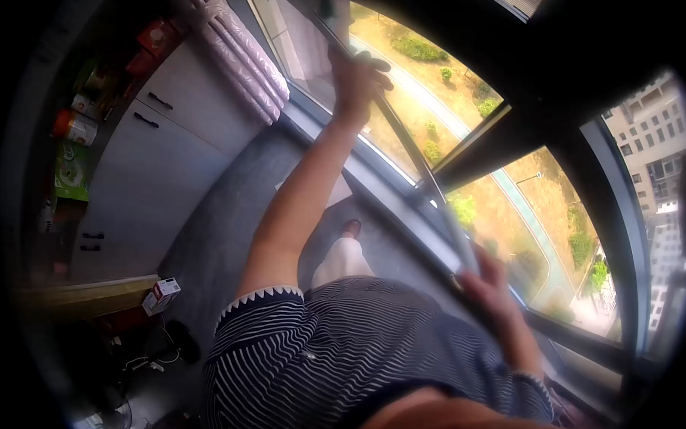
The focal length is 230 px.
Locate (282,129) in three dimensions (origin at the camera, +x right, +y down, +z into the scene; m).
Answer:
(-0.379, -0.526, 1.323)

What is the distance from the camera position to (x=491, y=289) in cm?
25.0

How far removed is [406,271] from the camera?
4.034 ft

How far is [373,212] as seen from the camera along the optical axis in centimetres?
122.0

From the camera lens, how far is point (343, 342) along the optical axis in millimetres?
194

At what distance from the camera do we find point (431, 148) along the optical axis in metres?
9.504

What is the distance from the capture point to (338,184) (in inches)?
38.12

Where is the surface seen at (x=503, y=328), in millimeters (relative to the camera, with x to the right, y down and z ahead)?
(244, 177, 256)

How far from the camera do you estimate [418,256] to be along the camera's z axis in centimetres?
122.3

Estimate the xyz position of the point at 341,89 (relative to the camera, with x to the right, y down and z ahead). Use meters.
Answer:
(-0.002, -0.155, 0.256)

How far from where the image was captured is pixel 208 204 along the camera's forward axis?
127.8 centimetres

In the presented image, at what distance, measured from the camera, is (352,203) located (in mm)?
1213
